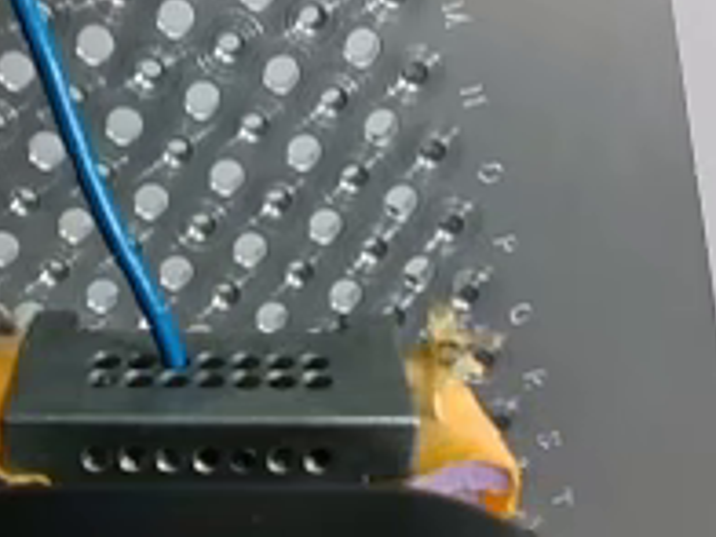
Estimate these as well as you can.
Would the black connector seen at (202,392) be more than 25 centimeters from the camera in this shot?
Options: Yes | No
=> No
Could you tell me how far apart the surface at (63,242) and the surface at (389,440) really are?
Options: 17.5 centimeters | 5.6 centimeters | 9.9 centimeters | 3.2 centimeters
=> 17.5 centimeters
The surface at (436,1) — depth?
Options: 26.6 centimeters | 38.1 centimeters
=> 26.6 centimeters
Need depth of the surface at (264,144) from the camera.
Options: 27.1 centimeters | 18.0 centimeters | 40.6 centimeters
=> 27.1 centimeters
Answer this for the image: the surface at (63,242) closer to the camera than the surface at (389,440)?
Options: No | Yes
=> No
